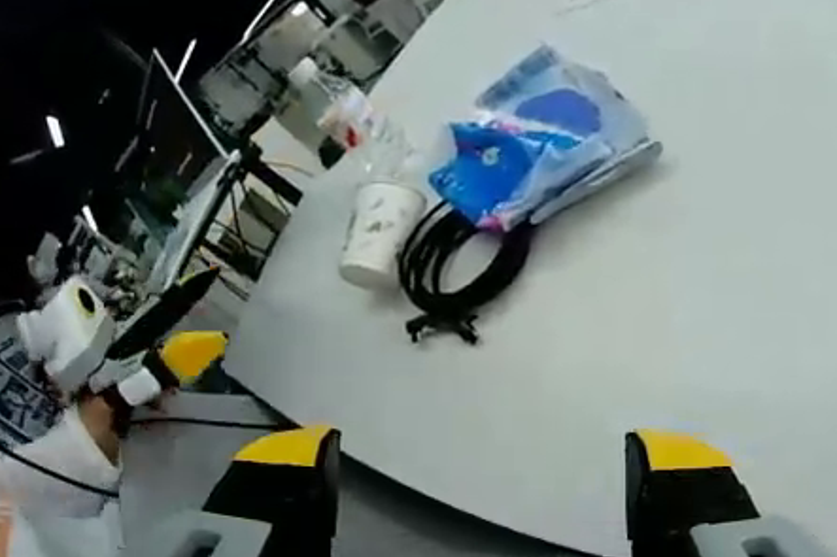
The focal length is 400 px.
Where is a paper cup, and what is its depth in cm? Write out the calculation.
Pixel: (390, 206)
Endpoints: (368, 288), (395, 184)
Apparent size = sqrt((395 - 368)^2 + (288 - 184)^2) = 107 px
Actual size ≈ 9.1 cm
Distance from the camera = focal length * actual size / apparent size = 400 * 9.1 / 107 = 34.0 cm
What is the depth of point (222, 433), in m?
0.307
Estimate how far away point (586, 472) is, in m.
0.169
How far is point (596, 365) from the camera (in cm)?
20.1
